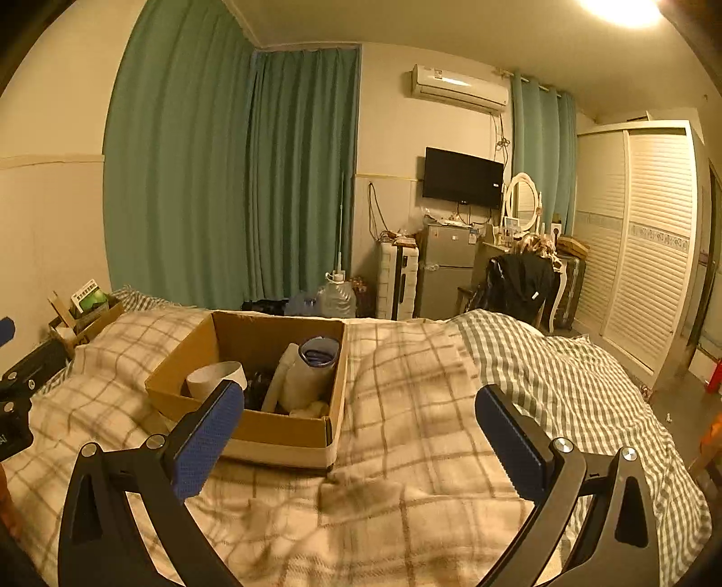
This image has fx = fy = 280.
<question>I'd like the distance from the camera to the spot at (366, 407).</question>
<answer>approx. 0.36 m</answer>
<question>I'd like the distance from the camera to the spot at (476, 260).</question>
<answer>approx. 2.04 m</answer>
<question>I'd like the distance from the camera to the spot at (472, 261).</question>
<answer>approx. 1.97 m</answer>
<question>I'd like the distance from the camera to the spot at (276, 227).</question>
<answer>approx. 2.24 m</answer>
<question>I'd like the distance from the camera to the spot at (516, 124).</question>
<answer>approx. 1.89 m</answer>
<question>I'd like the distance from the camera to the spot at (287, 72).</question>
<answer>approx. 1.78 m</answer>
